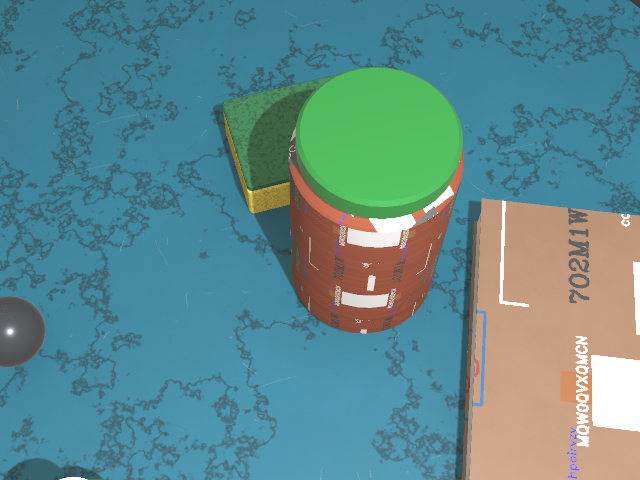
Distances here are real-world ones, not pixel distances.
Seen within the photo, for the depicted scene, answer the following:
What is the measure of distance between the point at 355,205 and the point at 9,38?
345mm

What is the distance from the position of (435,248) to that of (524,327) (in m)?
0.081

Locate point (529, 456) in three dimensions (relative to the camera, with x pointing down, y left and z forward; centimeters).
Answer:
(11.2, -10.9, 47.7)

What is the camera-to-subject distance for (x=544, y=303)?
1.698 feet

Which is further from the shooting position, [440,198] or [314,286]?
[314,286]

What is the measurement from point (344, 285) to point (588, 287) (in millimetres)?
147

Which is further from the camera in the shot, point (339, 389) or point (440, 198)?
point (339, 389)

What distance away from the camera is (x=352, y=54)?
633 millimetres

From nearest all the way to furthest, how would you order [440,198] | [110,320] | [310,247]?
[440,198], [310,247], [110,320]

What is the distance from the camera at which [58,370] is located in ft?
1.722

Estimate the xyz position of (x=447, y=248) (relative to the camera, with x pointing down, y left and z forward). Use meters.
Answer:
(0.005, -0.078, 0.565)

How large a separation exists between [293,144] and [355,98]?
0.037m

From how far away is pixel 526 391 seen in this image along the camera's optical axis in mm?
494

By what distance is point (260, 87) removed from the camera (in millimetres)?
619

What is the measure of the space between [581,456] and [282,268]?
0.660 ft

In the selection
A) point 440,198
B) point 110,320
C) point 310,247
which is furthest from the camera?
point 110,320

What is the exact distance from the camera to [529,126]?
0.608m

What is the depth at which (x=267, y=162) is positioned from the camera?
0.551m

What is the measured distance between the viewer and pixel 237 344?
1.752 ft

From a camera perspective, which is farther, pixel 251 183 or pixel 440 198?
pixel 251 183

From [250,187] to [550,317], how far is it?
0.188 metres

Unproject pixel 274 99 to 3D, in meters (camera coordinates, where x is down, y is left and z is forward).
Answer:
(-0.088, 0.028, 0.573)

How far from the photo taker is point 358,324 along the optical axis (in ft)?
1.707
